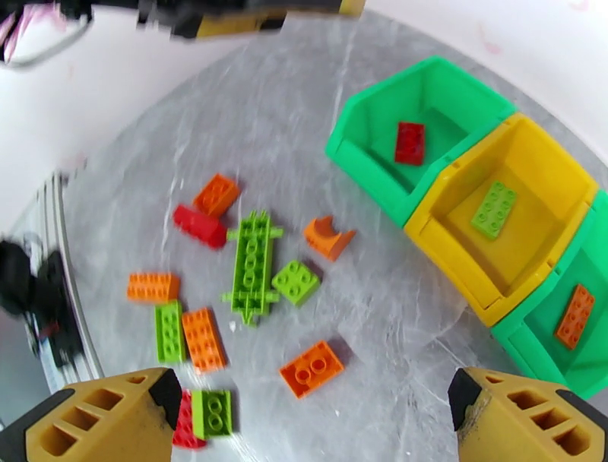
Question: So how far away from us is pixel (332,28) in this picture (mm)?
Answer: 501 millimeters

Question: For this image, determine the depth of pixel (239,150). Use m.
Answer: 0.397 meters

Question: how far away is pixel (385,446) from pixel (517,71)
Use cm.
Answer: 54.3 centimeters

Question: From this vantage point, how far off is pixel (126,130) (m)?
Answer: 0.480 meters

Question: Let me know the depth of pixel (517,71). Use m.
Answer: 0.374 meters

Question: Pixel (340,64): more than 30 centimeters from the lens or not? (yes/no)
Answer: yes

